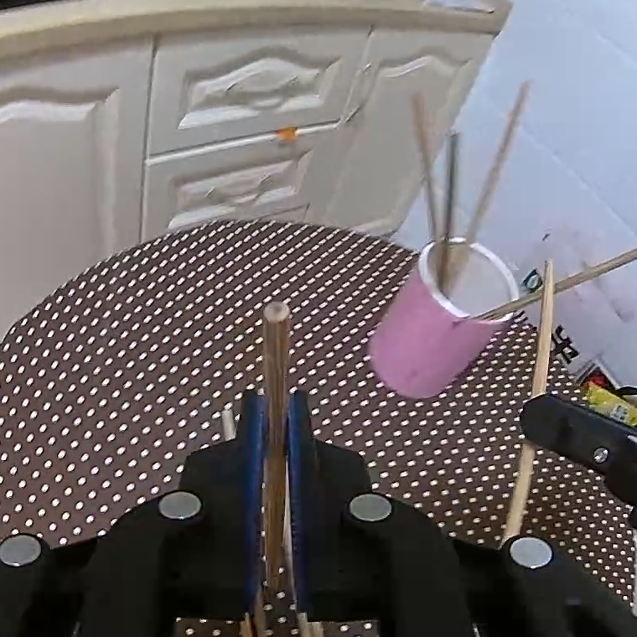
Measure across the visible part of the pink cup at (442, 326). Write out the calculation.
Real size ≈ 12.9 cm
Edges: (402, 394), (488, 250)
Size in the image = √((488 - 402)² + (394 - 250)²) = 168 px
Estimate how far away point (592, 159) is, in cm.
92.4
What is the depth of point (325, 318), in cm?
43.2
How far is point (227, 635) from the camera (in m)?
0.254
